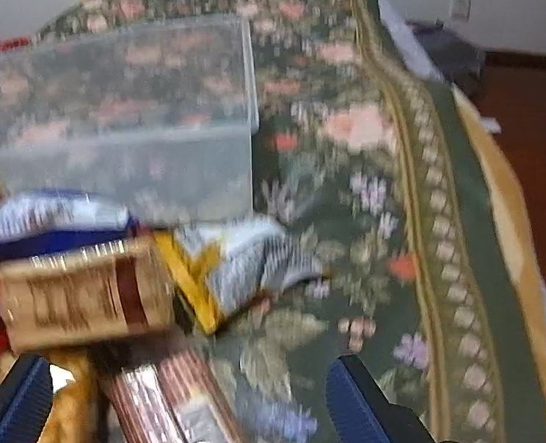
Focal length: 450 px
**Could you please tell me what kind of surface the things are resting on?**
They are resting on a dark green floral fabric with a patterned border.

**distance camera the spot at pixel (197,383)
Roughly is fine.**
Approx. 179 mm

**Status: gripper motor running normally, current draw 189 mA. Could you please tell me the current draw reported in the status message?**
The reported current draw is 189 mA.

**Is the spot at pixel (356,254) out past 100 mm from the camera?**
Yes

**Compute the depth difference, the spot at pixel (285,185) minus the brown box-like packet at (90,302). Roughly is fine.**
Approx. 121 mm

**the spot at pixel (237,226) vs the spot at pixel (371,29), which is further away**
The spot at pixel (371,29)

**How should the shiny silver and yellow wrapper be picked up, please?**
Gently, with a light pinch.

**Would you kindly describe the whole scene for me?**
A translucent plastic container sits at the upper left on a floral cloth, with several colourful packets gathered in front of it. Two dark gripper tips show along the bottom edge, and a reddish-brown floor is partly visible at the upper right.

